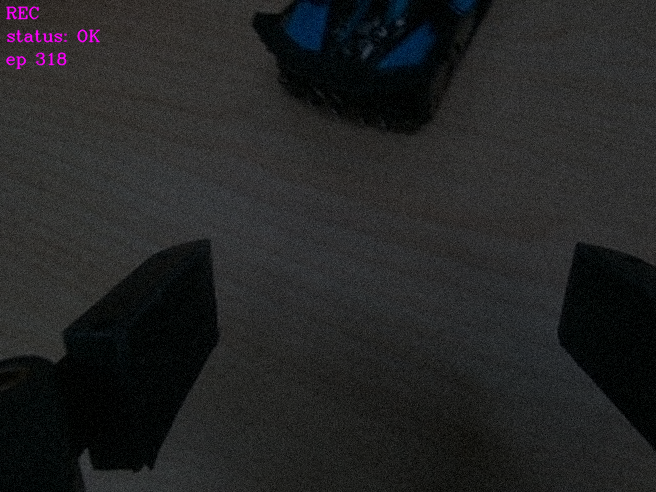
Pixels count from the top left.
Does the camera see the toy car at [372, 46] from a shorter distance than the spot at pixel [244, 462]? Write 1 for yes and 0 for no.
0
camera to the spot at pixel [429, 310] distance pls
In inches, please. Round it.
About 5 inches.
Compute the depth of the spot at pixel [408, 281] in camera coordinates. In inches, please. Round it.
About 6 inches.
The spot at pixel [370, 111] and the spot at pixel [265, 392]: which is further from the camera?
The spot at pixel [370, 111].
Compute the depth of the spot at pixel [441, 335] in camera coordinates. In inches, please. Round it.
About 5 inches.
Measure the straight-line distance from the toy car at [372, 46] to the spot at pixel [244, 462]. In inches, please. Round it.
About 5 inches.
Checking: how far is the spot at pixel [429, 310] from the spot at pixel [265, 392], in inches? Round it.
About 2 inches.
